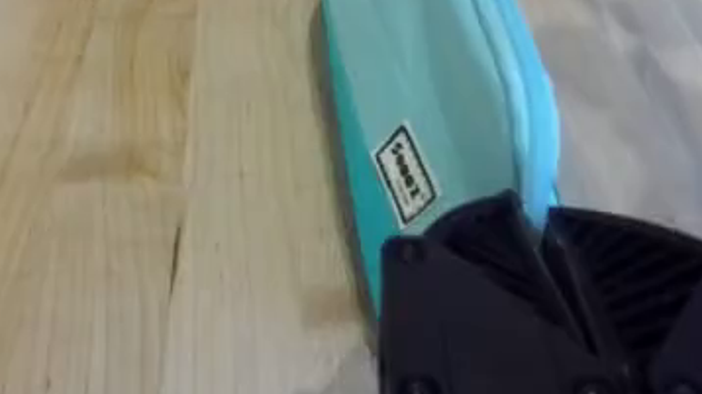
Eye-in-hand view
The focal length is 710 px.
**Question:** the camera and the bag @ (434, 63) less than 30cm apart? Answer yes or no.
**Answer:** yes

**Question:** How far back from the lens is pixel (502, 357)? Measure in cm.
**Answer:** Roughly 11.6cm from the viewpoint.

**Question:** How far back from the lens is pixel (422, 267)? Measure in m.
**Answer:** 0.139m, roughly.

